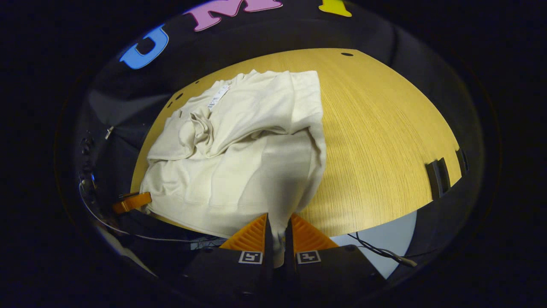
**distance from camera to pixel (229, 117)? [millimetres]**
roughly 271 mm

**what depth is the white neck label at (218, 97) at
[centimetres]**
roughly 35.0 cm

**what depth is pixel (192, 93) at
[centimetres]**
roughly 47.0 cm

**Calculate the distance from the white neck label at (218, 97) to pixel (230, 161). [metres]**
roughly 0.275 m

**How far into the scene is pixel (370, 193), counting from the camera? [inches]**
roughly 5.9 in

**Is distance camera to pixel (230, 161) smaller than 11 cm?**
no

